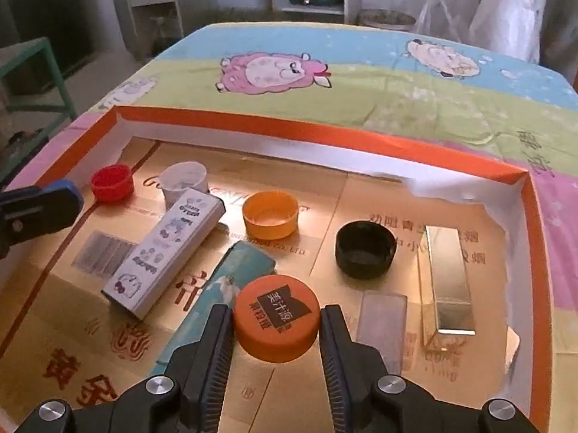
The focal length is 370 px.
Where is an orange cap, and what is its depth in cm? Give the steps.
Location: (274, 311)
Opposite edges: (265, 360), (286, 275)
Size in pixels = √((286 − 265)² + (360 − 275)²) = 88 px
Physical size ≈ 3.0 cm
Depth = focal length × physical size / size in pixels = 370 × 3.0 / 88 = 12.6 cm
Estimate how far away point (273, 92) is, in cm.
31.8
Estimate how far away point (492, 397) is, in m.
0.125
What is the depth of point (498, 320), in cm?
14.7
